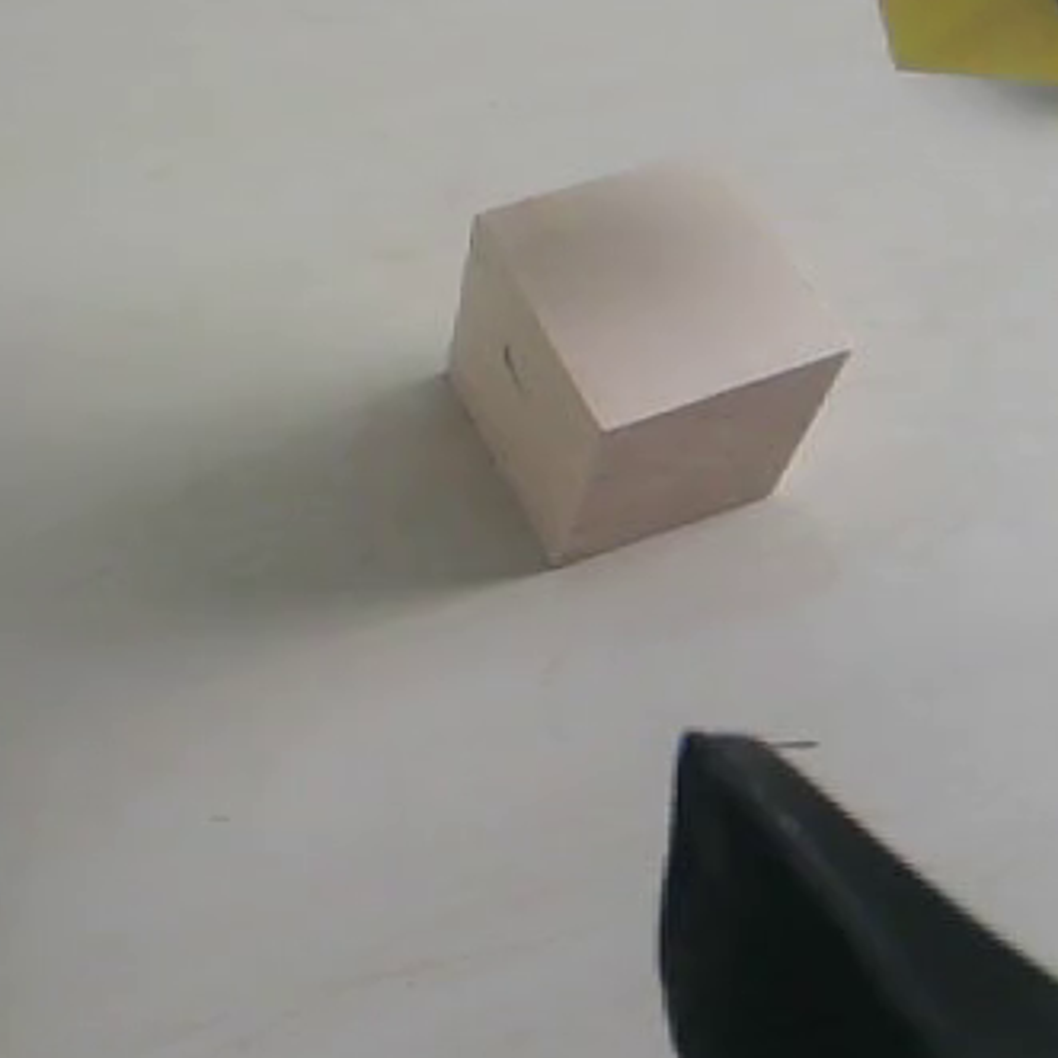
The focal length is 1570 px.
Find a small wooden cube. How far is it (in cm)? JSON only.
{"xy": [647, 359], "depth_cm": 42.5}
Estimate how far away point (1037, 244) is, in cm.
55.8
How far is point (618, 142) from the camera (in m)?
0.58
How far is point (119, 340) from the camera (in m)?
0.52
